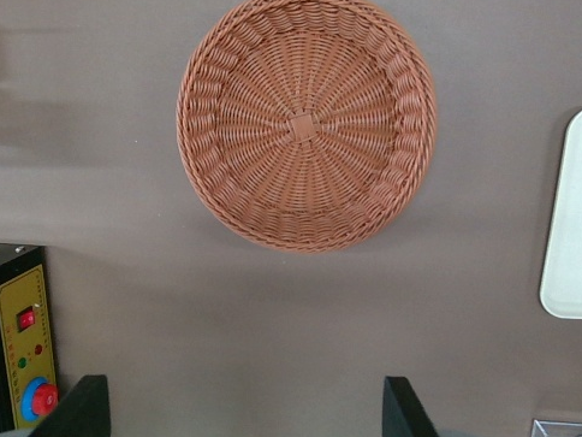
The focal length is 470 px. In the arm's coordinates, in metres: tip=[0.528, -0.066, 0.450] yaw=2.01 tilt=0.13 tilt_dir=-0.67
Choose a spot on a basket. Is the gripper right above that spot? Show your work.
Basket: at (304, 117)
Going straight down, the gripper lands at: (313, 198)
Gap right in the image: about -0.010 m
Gap up in the image: about 0.098 m
Image right, in the arm's axes = (cos(yaw), sin(yaw)) = (cos(2.01), sin(2.01)) = (-0.425, 0.905)
Image up, in the arm's axes = (-sin(yaw), cos(yaw)) = (-0.905, -0.425)
Move = gap right * image right + gap up * image up = -0.010 * (-0.425, 0.905) + 0.098 * (-0.905, -0.425) = (-0.084, -0.051) m
Goal = tip + move = (0.528, -0.066) + (-0.084, -0.051) = (0.444, -0.117) m
Length of the move = sqrt((-0.084)^2 + (-0.051)^2) = 0.098 m
Lined up (within 0.02 m)? 0.098 >= 0.02, so no
